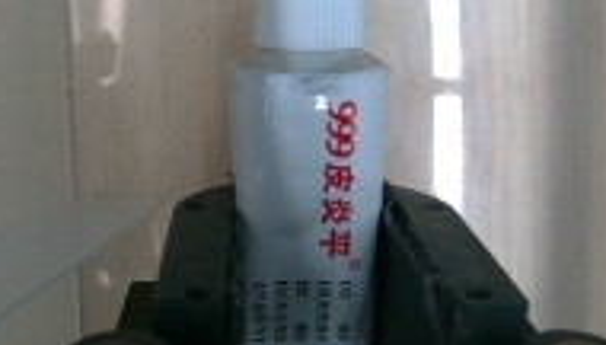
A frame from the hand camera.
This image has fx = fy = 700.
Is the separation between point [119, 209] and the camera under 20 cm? Yes
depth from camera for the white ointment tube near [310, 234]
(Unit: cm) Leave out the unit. 8.9
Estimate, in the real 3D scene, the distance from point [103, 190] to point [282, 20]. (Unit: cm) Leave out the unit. 5.8
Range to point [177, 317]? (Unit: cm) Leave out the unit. 7.4
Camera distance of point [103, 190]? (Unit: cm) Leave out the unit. 12.8
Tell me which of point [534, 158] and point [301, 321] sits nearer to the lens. point [301, 321]
